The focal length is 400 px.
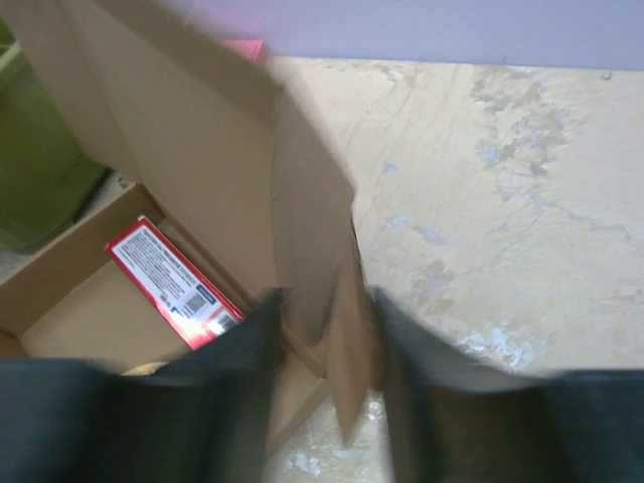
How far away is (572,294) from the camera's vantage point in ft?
1.140

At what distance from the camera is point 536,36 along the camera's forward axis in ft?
1.491

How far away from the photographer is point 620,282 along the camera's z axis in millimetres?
348

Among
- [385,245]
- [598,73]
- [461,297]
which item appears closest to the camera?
[461,297]

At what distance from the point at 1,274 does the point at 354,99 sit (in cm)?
43.9

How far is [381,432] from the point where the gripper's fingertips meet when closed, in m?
0.209

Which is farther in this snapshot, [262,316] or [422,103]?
[422,103]

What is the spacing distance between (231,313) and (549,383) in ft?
1.007

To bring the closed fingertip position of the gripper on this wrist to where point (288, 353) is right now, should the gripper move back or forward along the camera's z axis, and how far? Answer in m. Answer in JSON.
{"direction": "forward", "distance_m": 0.197}

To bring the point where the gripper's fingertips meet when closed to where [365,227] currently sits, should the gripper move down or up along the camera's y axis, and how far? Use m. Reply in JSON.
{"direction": "up", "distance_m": 0.038}

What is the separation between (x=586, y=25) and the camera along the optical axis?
435mm

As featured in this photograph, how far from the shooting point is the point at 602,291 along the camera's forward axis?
346mm

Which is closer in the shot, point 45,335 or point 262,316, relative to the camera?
point 262,316

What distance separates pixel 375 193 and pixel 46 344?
1.157 feet

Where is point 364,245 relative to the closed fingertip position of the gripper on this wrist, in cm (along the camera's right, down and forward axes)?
(3.5, -2.0, 24.1)

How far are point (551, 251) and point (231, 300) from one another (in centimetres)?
30.0

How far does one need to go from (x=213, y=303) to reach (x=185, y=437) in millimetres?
284

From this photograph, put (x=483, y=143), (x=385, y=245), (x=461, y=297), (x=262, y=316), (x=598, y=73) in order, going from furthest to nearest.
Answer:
(x=598, y=73)
(x=483, y=143)
(x=385, y=245)
(x=461, y=297)
(x=262, y=316)

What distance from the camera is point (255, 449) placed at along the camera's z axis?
0.089 meters

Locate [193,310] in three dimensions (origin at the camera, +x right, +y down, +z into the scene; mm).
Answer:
(-112, 52, 326)

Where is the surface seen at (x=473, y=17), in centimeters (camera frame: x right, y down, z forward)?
(16.4, -26.4, 44.9)

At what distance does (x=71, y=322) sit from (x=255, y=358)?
375mm

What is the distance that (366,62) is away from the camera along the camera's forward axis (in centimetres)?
51.6

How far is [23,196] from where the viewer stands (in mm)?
361

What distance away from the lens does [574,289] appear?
349 mm

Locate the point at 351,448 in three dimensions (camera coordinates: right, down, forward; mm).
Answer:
(17, 156, 307)

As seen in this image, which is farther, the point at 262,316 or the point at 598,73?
the point at 598,73
